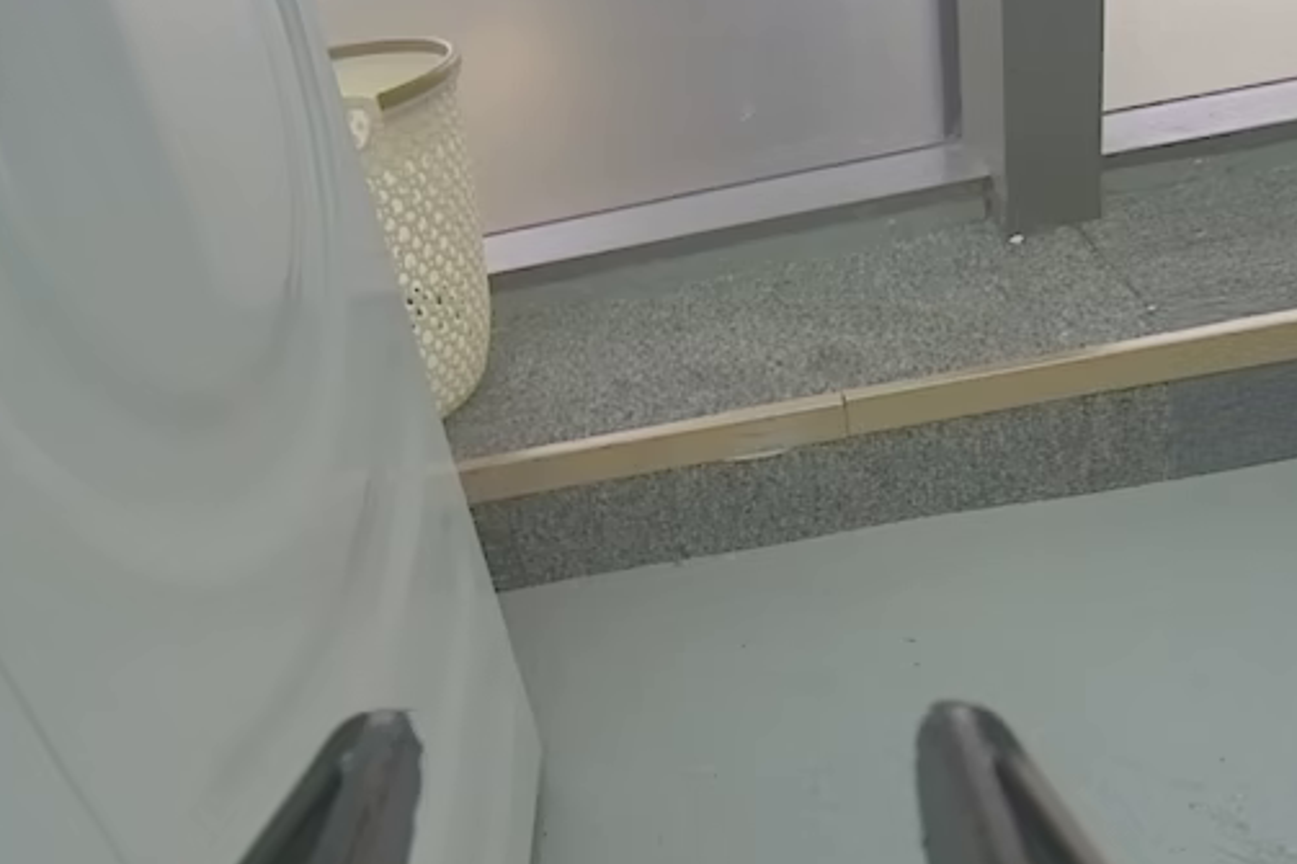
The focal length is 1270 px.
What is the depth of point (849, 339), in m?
1.007
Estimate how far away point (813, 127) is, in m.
1.143
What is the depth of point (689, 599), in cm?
97.4
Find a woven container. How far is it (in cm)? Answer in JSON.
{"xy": [416, 189], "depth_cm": 87.7}
